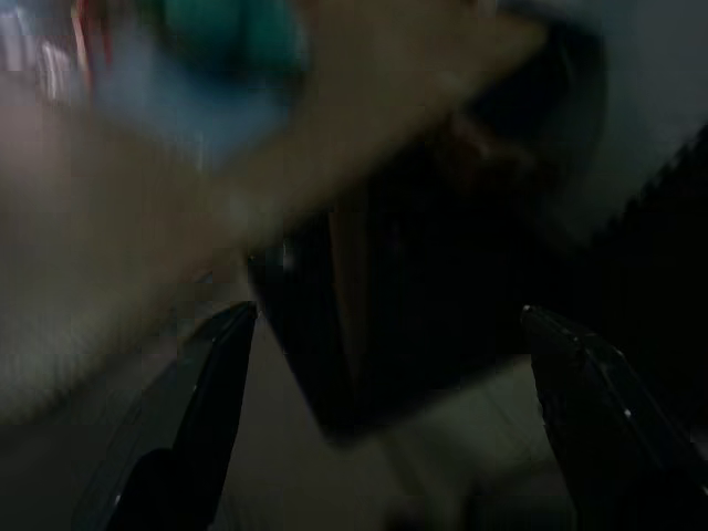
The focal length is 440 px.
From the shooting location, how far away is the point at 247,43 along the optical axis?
0.21 m

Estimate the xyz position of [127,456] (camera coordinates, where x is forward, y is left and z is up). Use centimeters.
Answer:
(6.4, 3.3, -2.7)

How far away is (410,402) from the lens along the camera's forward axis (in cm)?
91.6

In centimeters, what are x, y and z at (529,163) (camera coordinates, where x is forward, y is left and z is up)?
(108.6, -42.4, 25.9)

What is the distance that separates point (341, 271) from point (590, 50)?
69.8 cm

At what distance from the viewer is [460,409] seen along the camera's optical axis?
928 millimetres

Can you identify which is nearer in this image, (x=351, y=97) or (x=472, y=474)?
(x=351, y=97)

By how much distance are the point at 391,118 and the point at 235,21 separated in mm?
90

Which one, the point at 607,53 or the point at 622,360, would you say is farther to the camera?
the point at 607,53

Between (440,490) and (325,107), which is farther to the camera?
(440,490)

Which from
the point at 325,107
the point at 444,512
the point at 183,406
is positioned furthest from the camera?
the point at 444,512

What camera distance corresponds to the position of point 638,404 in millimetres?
72

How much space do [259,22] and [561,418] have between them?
0.690 feet

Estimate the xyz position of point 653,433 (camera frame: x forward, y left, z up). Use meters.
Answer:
(0.067, -0.045, -0.025)

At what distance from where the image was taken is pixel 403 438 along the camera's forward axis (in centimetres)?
86.5

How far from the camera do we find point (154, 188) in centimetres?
16.2

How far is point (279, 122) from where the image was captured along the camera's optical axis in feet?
0.69

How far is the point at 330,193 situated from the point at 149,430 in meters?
0.14

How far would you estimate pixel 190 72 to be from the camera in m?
0.21

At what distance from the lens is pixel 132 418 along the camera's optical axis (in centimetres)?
7.0

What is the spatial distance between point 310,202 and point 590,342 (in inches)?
4.83

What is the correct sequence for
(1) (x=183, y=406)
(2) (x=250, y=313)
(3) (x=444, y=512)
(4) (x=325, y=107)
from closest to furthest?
(1) (x=183, y=406), (2) (x=250, y=313), (4) (x=325, y=107), (3) (x=444, y=512)

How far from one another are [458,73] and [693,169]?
76.0 centimetres
